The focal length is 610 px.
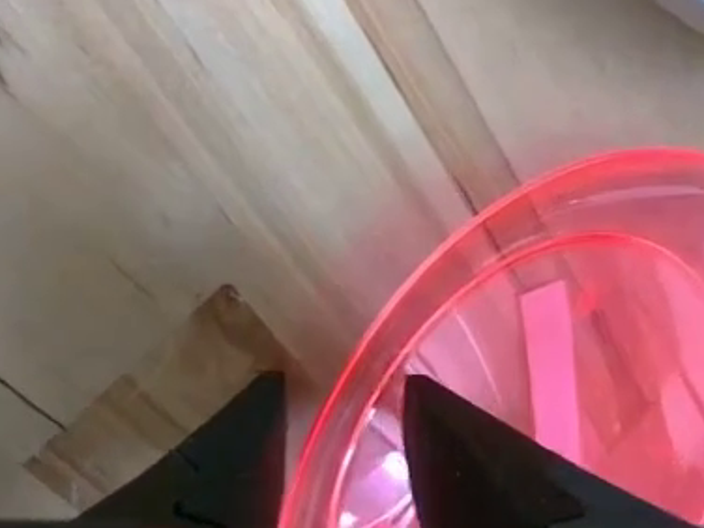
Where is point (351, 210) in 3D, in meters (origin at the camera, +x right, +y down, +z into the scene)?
(0.000, -0.009, 0.102)

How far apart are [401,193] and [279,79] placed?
29 millimetres

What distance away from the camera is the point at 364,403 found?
112mm

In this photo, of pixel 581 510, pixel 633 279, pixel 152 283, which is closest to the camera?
pixel 581 510

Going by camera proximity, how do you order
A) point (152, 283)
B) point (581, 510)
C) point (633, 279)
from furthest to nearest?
point (633, 279)
point (152, 283)
point (581, 510)

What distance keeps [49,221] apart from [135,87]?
2.2cm

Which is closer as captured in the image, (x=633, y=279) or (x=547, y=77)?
(x=547, y=77)

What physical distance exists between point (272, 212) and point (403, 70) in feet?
0.10

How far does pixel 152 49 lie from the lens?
8.3 cm

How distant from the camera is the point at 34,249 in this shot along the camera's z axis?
7.9 cm

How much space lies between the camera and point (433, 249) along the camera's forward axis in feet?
0.37

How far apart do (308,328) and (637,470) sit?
0.10 m

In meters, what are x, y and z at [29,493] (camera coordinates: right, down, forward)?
(-0.049, 0.034, 0.085)

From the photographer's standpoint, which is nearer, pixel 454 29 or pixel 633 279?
pixel 454 29

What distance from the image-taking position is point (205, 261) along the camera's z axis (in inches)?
3.60

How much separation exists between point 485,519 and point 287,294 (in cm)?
4.7

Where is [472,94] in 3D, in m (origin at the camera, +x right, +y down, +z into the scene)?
(0.021, -0.029, 0.109)

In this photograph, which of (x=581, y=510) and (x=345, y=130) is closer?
(x=581, y=510)

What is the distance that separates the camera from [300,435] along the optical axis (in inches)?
4.20

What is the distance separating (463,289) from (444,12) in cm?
4.9

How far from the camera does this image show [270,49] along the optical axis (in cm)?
9.0

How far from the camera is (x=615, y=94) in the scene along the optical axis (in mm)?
126

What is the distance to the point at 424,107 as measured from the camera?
0.345 feet
